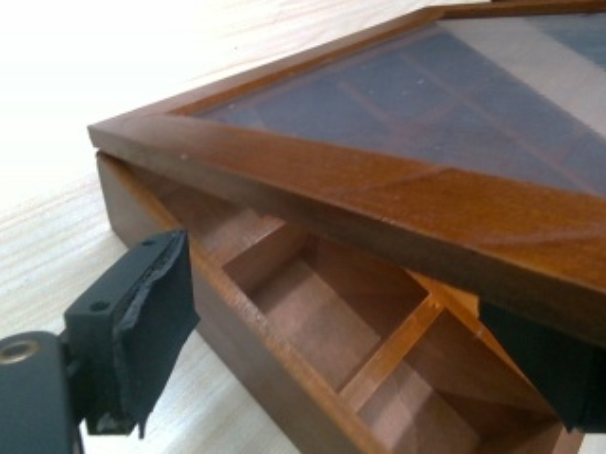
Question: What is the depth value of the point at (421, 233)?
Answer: Roughly 6.8 cm.

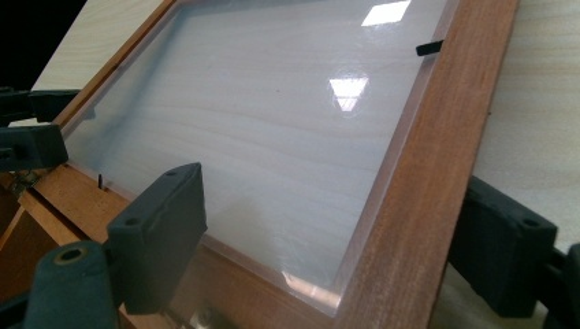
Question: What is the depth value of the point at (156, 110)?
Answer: Roughly 23.0 cm.

